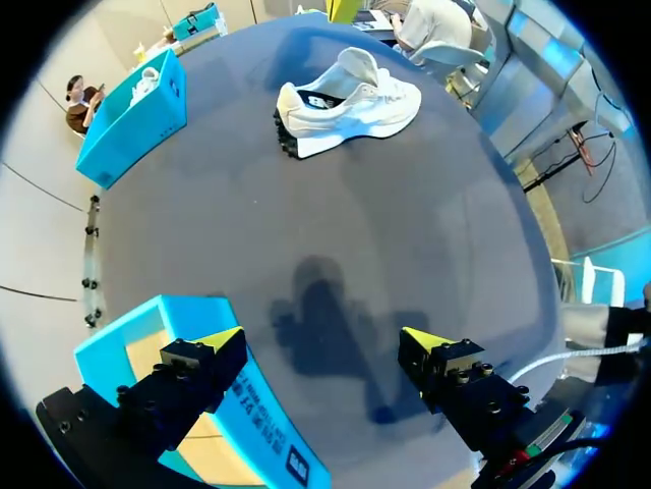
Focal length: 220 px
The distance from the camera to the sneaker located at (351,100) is 248 mm.
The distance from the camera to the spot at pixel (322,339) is 277 mm.
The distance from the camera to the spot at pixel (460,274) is 292 mm.
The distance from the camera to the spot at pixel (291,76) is 390 mm.
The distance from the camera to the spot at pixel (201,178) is 332 mm.
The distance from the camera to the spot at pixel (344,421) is 248 mm.
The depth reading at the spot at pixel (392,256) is 300 mm.
